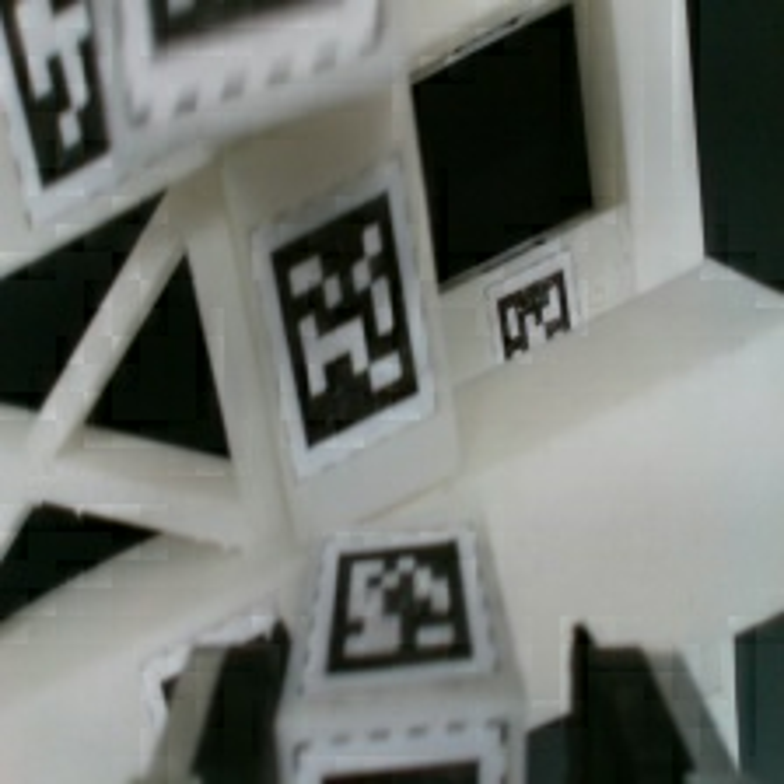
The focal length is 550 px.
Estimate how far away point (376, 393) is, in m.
0.095
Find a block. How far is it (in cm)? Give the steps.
Position in the image: (404, 666)
Edge pixels: (295, 656), (512, 656)
Size in pixels = 512 - 295 = 217 px
Real size ≈ 2.6 cm
Depth = focal length × real size / size in pixels = 550 × 2.6 / 217 = 6.6 cm
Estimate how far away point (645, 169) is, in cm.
16.2
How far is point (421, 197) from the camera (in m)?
0.090
